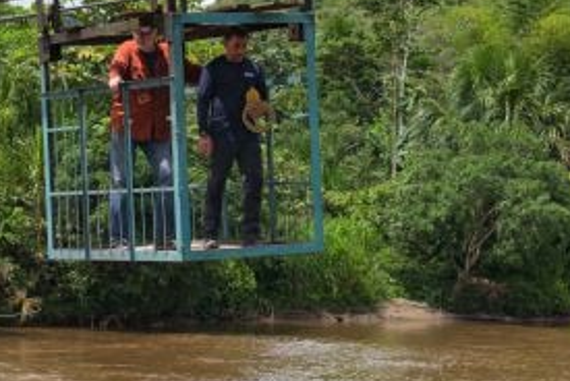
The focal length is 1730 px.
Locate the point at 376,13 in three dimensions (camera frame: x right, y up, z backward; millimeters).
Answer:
(2180, 4235, -41209)

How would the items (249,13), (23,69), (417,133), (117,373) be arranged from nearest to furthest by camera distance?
(249,13) → (117,373) → (23,69) → (417,133)

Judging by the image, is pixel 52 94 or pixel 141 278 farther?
pixel 141 278

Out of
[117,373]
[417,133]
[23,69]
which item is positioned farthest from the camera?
[417,133]

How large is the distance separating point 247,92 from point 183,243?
3.26 feet

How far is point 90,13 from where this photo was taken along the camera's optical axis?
3010cm

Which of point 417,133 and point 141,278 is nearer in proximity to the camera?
point 141,278

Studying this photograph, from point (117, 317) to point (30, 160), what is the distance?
11.1 ft

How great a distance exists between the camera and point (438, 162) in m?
35.2

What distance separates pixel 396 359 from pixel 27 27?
10.7m

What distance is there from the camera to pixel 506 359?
2880 centimetres

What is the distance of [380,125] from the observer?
39.8m

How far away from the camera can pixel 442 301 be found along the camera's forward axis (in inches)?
1417

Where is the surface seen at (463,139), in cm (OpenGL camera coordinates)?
(362, 103, -3509)

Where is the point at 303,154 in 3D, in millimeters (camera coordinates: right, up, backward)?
(331, 643, -30621)

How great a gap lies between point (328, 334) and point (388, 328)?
2.04 meters

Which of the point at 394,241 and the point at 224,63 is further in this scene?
the point at 394,241

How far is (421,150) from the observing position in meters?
36.1

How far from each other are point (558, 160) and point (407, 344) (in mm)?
8088

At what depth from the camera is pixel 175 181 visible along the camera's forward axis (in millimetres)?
9017

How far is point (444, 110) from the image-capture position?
38.3 metres

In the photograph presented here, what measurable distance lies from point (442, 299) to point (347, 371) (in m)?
9.87

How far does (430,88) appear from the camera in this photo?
39.8 m
